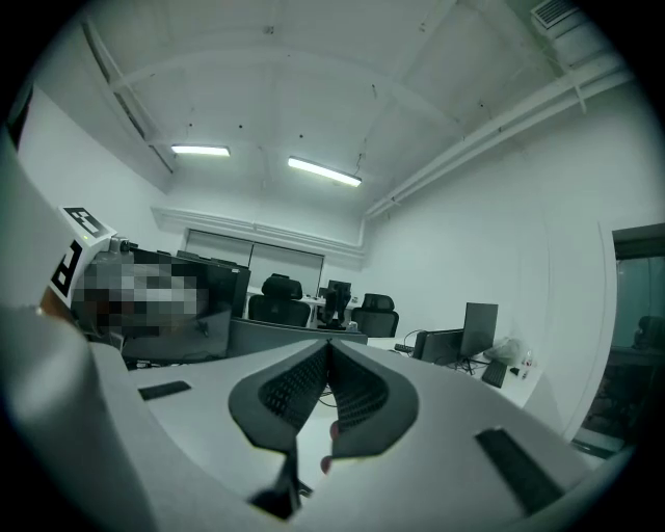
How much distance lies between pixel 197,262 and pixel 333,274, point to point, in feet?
11.8 feet.

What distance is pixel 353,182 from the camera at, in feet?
7.8 feet.

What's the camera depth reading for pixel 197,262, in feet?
1.3 feet.

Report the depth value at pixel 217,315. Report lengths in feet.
1.5 feet.

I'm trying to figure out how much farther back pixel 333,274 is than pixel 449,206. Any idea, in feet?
7.0 feet.

